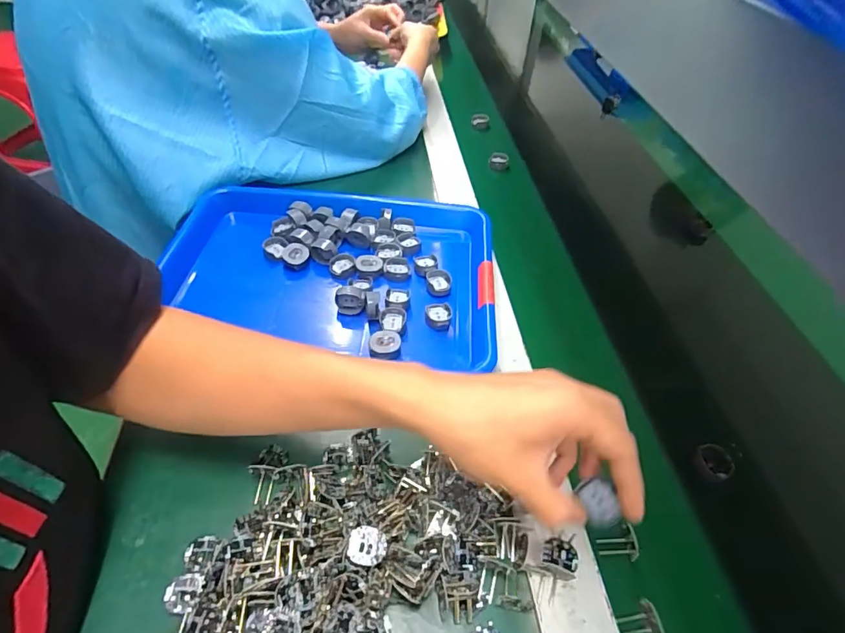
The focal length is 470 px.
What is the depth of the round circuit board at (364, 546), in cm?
30.3
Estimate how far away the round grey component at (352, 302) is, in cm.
45.7
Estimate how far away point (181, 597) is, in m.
0.29
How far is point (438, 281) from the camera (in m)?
0.48
